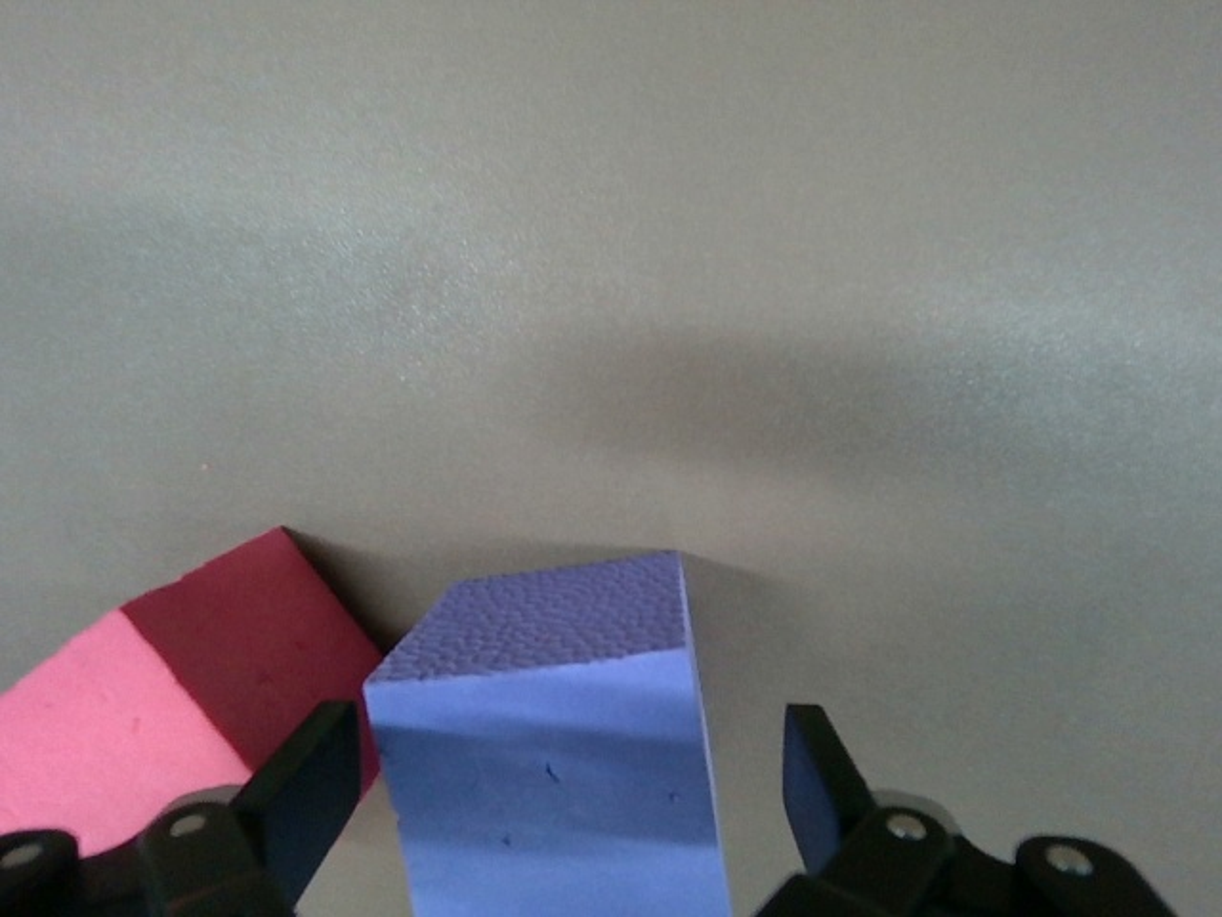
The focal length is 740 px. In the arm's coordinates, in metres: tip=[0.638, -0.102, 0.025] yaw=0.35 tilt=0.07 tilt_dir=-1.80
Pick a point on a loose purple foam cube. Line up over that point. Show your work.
Loose purple foam cube: at (545, 765)
Going straight down, the gripper lands at: (570, 746)
Error right in the picture ≈ -0.002 m
Error up in the picture ≈ 0.012 m, after correcting for the viewing angle (in raw pixels, the point is below the landing spot)
Picture right, in the arm's axes = (cos(yaw), sin(yaw)) = (cos(0.35), sin(0.35)) = (0.939, 0.343)
Picture up, in the arm's axes = (-sin(yaw), cos(yaw)) = (-0.343, 0.939)
Move = error right * picture right + error up * picture up = -0.002 * (0.939, 0.343) + 0.012 * (-0.343, 0.939) = (-0.006, 0.011) m
Goal = tip + move = (0.638, -0.102) + (-0.006, 0.011) = (0.632, -0.091) m
Length of the move = sqrt((-0.006)^2 + 0.011^2) = 0.013 m
Lined up before the move (within 0.02 m)? 0.013 < 0.02, so yes
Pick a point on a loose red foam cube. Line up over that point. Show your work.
Loose red foam cube: at (191, 679)
Going straight down, the gripper lands at: (570, 746)
Error right in the picture ≈ -0.068 m
Error up in the picture ≈ 0.028 m
Picture right, in the arm's axes = (cos(yaw), sin(yaw)) = (cos(0.35), sin(0.35)) = (0.939, 0.343)
Picture up, in the arm's axes = (-sin(yaw), cos(yaw)) = (-0.343, 0.939)
Move = error right * picture right + error up * picture up = -0.068 * (0.939, 0.343) + 0.028 * (-0.343, 0.939) = (-0.073, 0.003) m
Goal = tip + move = (0.638, -0.102) + (-0.073, 0.003) = (0.565, -0.099) m
Length of the move = sqrt((-0.073)^2 + 0.003^2) = 0.073 m
Lined up before the move (within 0.02 m)? 0.073 >= 0.02, so no
